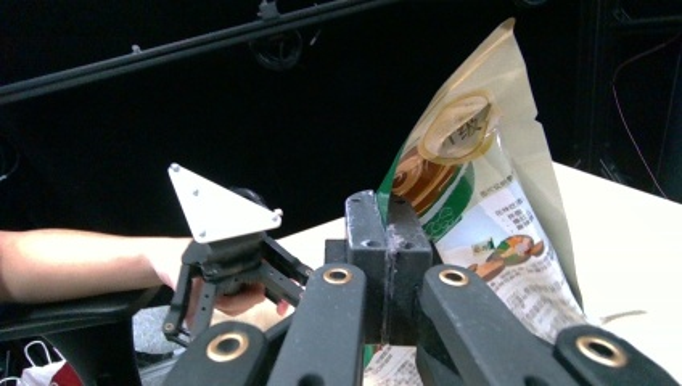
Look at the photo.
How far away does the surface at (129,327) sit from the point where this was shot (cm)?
47.4
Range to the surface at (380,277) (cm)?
7.9
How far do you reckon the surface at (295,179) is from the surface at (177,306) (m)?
0.906
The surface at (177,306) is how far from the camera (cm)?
25.9
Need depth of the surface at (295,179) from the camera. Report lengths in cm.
115.5
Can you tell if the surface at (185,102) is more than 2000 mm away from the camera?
no
